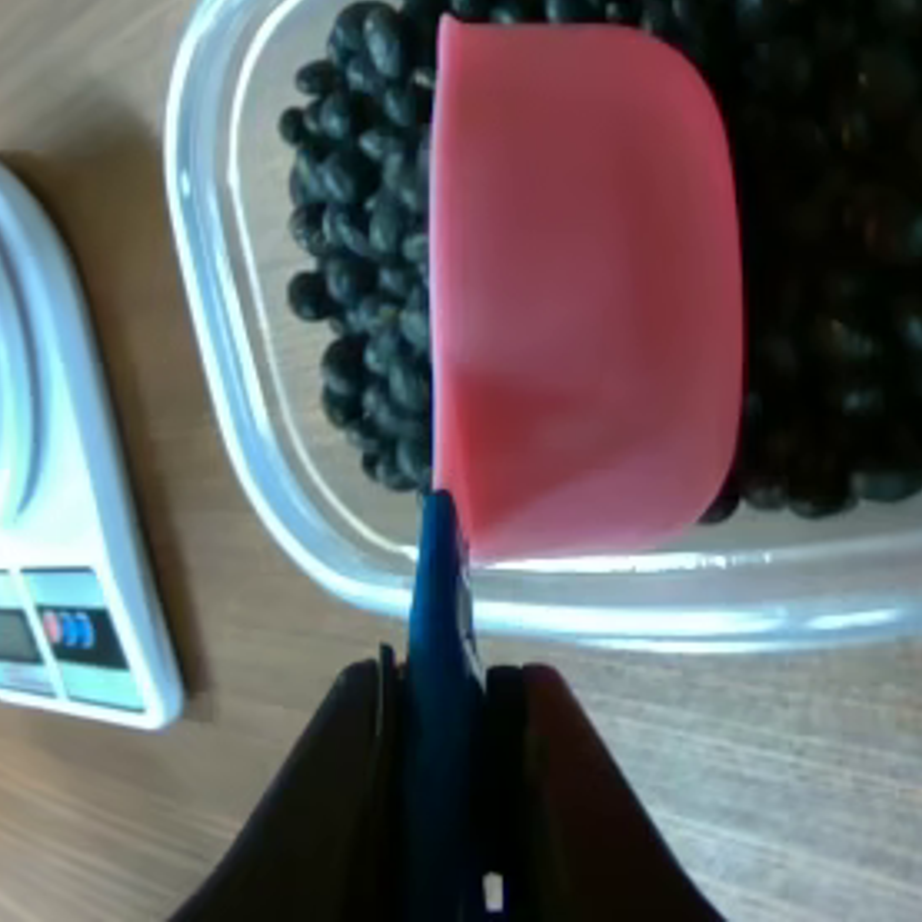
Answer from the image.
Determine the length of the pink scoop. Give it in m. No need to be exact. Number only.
0.07
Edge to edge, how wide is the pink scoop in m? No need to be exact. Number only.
0.04
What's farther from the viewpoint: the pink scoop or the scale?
scale
